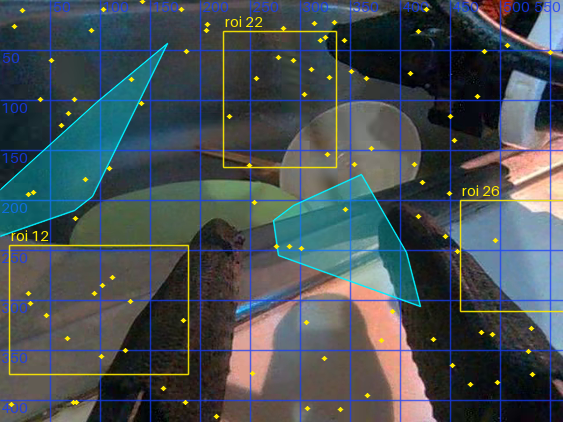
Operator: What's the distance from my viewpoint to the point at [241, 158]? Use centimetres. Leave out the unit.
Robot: 45.6
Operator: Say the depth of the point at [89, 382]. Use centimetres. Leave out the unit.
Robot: 9.2
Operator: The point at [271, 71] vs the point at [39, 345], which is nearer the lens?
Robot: point at [39, 345]
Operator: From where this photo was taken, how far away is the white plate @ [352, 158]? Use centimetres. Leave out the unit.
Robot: 41.3
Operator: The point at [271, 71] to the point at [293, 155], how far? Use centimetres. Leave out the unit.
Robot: 13.2
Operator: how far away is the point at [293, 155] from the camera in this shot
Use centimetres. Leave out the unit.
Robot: 43.2
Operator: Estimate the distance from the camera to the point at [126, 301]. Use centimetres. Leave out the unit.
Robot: 10.5
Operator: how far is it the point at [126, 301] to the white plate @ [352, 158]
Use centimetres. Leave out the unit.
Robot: 34.4
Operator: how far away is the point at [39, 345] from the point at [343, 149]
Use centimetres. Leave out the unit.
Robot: 36.8
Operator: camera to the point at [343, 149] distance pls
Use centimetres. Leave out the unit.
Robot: 41.9
